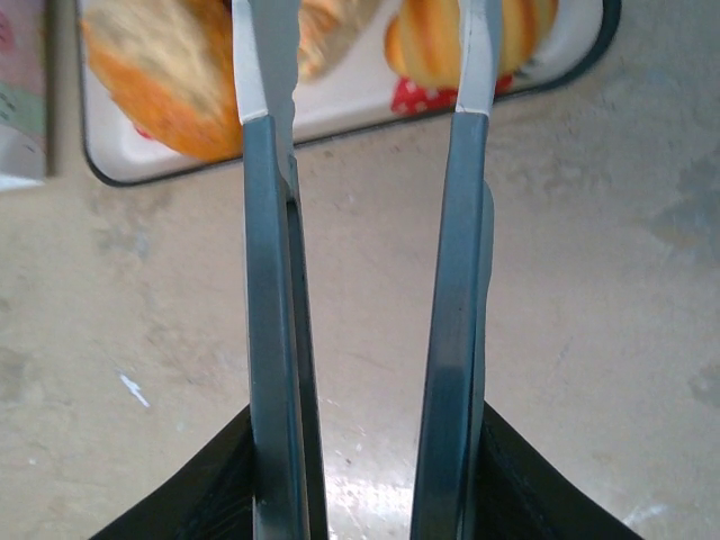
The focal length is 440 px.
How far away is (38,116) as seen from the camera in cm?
33.9

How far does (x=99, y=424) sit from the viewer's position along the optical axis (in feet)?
1.050

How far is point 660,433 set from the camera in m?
0.224

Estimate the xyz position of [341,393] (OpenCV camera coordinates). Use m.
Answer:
(-0.011, 0.077, 0.272)

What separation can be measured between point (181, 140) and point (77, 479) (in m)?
0.261

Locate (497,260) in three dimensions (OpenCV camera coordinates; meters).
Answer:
(0.079, -0.004, 0.251)

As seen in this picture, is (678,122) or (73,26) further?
(73,26)

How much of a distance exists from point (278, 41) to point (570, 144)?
20.3cm

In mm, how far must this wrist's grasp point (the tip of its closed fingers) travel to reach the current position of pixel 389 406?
176

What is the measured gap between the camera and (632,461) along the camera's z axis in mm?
227

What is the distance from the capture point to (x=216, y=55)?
25.3cm

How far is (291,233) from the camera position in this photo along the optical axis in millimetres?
91

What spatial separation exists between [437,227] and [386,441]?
131 mm

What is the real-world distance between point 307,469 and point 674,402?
224 millimetres

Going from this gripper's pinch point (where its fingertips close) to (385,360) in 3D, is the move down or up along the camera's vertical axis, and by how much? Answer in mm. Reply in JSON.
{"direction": "down", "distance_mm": 23}

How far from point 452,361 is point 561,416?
7.62 inches

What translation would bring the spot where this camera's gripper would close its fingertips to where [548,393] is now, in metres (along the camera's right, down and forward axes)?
(0.102, 0.036, 0.144)

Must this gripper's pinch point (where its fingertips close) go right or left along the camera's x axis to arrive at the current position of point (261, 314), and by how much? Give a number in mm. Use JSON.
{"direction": "left", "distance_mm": 20}

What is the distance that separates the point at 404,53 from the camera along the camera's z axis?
241 mm

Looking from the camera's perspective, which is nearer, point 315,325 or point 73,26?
point 315,325

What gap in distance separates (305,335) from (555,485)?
0.164ft

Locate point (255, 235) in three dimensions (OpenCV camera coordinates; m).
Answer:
(-0.020, -0.006, 0.086)

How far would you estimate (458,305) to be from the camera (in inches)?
3.19

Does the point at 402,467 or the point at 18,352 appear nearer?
the point at 402,467

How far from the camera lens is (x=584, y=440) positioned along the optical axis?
0.766 feet
